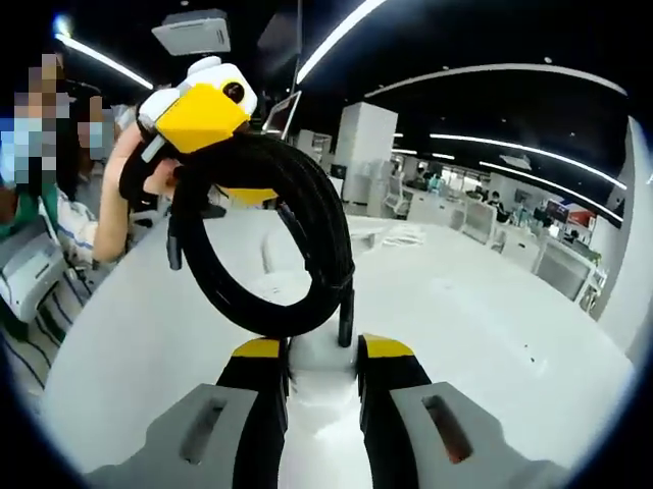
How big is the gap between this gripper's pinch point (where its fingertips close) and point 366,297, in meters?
0.205

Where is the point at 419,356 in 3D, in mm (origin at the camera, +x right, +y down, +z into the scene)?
(114, 134, 216)

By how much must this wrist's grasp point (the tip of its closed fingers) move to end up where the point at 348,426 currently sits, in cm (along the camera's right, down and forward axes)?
(0.8, 9.7, 0.5)

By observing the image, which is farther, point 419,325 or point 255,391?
point 419,325

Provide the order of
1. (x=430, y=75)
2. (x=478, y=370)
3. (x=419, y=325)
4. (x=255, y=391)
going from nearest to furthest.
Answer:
(x=255, y=391)
(x=478, y=370)
(x=419, y=325)
(x=430, y=75)

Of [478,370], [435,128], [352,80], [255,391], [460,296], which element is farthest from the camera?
[435,128]

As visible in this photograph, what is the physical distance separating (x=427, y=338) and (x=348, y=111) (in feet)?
19.017

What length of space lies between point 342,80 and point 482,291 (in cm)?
477.9

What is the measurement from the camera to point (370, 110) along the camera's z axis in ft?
14.342

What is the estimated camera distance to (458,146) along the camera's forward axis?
13.221 feet

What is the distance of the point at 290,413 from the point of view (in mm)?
138

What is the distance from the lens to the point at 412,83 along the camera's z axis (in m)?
2.831

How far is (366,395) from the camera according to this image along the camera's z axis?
0.215 ft

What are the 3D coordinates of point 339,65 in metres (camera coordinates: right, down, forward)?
(0.264, -3.289, 2.966)

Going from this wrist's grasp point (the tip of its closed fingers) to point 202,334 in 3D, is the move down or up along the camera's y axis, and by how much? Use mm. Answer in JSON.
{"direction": "down", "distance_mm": 43}

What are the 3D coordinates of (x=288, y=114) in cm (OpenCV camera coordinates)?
(-13.0, -46.1, 66.2)

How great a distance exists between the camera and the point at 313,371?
0.271ft

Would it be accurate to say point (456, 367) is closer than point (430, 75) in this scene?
Yes

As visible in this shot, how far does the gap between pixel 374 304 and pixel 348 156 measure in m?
4.973

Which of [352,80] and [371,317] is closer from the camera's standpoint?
[371,317]

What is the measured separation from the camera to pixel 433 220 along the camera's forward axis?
2.570 metres

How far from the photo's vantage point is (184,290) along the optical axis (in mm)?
248

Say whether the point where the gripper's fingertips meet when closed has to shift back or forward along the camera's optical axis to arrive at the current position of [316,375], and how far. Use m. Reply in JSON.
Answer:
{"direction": "back", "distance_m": 0.044}

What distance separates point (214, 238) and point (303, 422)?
1.284ft

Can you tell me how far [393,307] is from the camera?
0.310m

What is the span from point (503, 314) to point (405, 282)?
226 mm

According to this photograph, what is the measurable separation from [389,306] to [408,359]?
9.61 inches
